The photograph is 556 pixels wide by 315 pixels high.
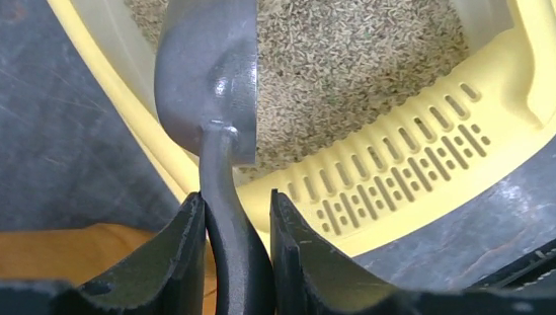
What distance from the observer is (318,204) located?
0.304 m

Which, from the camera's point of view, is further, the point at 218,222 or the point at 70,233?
the point at 70,233

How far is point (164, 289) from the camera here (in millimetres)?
70

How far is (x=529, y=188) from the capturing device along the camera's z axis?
386 mm

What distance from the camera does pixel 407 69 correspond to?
0.365m

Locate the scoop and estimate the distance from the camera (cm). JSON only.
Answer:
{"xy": [210, 75], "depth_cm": 15.7}

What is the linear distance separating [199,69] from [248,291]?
82mm

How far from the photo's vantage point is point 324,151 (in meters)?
0.313

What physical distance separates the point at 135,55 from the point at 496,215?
33.9cm

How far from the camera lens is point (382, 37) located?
35.8 cm

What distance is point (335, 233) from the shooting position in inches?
11.95

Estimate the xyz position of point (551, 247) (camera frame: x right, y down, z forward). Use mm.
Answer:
(236, 78, 396)

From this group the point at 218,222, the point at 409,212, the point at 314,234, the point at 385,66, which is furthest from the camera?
the point at 385,66

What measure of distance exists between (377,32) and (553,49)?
0.128 m

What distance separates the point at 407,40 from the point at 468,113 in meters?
0.099

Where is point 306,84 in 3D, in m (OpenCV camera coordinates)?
(0.023, -0.061, 0.368)

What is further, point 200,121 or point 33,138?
point 33,138

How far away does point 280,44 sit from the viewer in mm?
359
